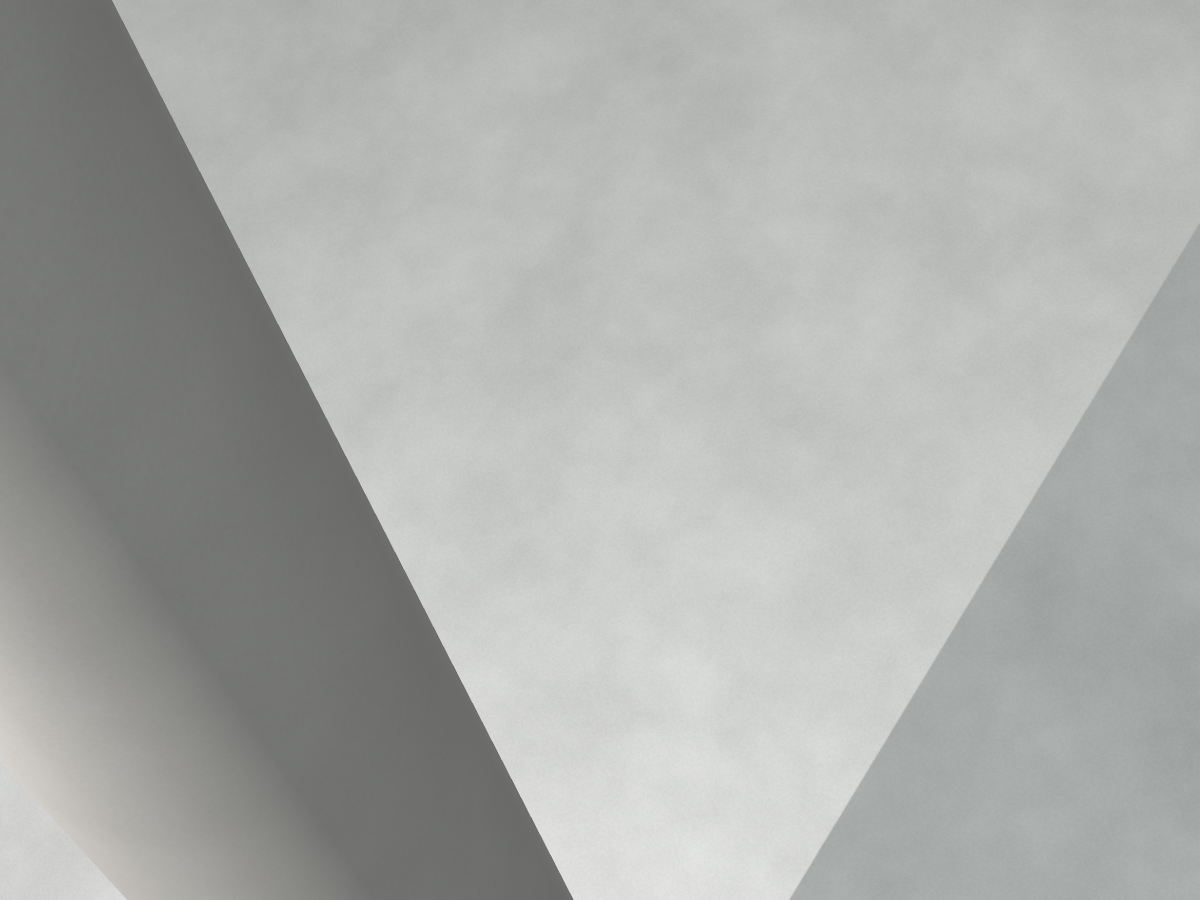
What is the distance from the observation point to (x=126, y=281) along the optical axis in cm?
24.3

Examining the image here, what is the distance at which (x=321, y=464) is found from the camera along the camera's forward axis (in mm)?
297

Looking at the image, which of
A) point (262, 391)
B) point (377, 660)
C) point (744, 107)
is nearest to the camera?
point (262, 391)

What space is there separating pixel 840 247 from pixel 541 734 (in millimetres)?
214

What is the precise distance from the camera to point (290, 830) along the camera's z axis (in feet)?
1.063

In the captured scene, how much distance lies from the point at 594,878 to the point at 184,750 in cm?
44.7

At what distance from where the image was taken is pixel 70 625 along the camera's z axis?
270 mm

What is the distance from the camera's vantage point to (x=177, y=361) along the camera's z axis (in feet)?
0.839

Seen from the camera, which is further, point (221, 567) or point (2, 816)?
point (2, 816)

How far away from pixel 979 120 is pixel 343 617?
22.34 inches

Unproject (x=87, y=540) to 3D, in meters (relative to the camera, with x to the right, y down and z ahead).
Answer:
(-0.061, 0.011, 0.261)

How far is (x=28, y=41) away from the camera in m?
0.220

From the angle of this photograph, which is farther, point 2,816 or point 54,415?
point 2,816

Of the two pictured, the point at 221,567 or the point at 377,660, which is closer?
the point at 221,567

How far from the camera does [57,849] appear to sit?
0.783 metres

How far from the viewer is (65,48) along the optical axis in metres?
0.227

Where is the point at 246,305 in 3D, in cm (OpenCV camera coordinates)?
(-4.4, -1.8, 27.5)

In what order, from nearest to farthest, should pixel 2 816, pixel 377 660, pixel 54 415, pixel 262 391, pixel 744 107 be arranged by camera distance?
pixel 54 415 < pixel 262 391 < pixel 377 660 < pixel 2 816 < pixel 744 107

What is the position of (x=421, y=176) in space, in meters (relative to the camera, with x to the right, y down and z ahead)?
(-0.072, -0.110, 0.878)

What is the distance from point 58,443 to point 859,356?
22.39 inches

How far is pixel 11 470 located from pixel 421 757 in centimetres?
11.2

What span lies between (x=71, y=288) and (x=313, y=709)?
0.302ft

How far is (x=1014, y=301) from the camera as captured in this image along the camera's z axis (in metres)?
0.788
